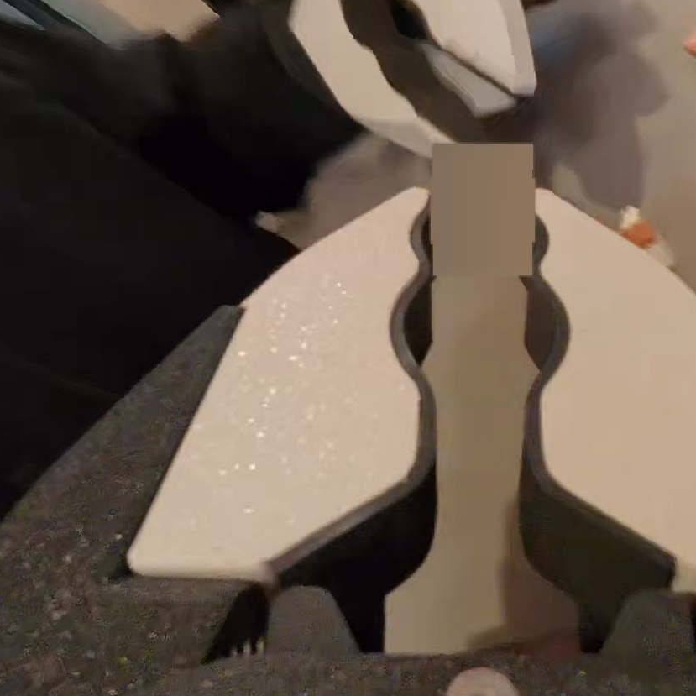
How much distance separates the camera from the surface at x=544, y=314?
~9.5 cm
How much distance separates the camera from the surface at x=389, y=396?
~8.3 cm
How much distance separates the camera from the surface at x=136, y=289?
~32.8 cm
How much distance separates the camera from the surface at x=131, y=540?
~7.4 cm
